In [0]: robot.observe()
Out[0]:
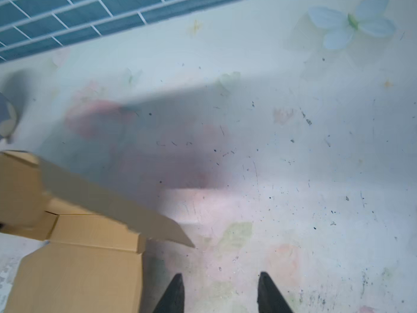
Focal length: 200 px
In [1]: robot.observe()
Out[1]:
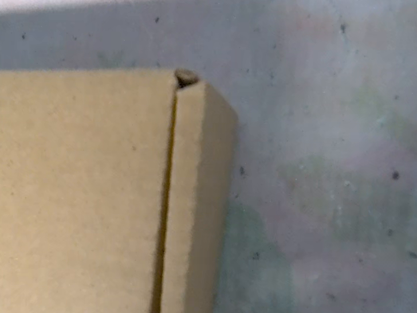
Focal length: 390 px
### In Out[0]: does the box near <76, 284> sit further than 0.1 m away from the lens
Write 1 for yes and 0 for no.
1

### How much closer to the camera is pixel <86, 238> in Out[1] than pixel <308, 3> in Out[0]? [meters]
0.241 m.

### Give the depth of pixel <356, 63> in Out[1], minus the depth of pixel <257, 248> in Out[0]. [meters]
-0.125 m.

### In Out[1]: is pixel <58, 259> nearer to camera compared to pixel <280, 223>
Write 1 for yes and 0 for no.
1

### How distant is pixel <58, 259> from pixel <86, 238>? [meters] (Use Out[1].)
Around 0.010 m.

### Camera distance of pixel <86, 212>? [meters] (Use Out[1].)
Around 0.086 m.

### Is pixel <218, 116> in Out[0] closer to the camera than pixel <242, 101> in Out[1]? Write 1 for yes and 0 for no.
0

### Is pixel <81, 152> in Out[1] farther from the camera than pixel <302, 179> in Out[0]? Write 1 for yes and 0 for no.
0

